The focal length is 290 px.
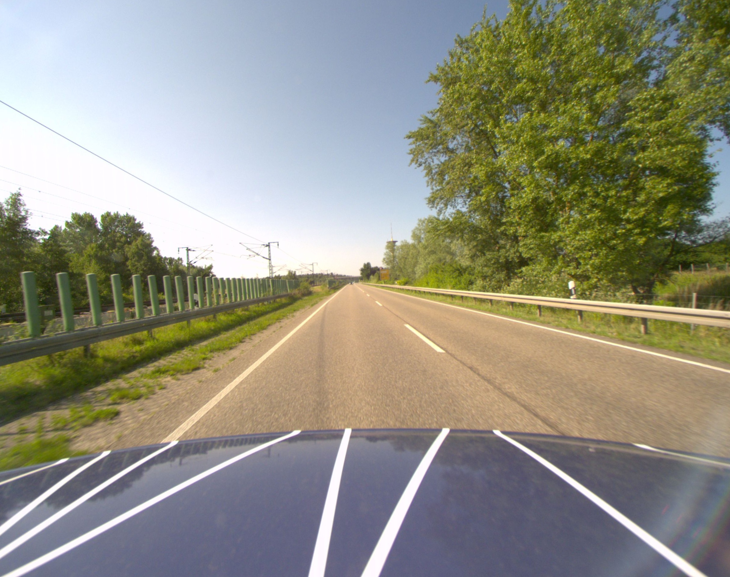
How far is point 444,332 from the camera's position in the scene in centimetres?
935

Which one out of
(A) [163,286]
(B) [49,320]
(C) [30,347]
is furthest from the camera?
(B) [49,320]

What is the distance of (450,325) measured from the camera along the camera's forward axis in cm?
1079

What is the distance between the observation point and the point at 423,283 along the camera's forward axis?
3588cm

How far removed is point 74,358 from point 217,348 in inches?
108

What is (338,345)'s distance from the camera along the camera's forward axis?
752 centimetres

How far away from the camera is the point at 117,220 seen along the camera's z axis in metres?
69.0

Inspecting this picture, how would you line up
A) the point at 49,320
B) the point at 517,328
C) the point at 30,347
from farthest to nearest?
the point at 49,320 > the point at 517,328 > the point at 30,347

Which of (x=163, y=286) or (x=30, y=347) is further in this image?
(x=163, y=286)

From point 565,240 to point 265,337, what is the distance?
59.7ft

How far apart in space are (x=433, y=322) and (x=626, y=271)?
10420mm

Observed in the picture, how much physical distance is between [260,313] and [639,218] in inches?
706

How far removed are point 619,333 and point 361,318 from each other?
853 cm

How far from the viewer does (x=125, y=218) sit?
69124 mm

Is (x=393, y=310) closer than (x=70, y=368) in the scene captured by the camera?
No

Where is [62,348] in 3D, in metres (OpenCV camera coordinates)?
(-5.67, 1.12, 5.10)

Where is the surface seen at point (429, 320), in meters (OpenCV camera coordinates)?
(2.60, 1.30, 12.03)

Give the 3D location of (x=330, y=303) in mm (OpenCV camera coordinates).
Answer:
(-2679, 1128, 21503)

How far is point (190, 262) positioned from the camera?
42.8 m

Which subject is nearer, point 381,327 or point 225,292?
point 381,327

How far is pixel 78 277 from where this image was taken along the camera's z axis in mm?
37522

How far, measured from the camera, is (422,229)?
5168cm

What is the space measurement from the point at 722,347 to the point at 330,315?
39.7ft
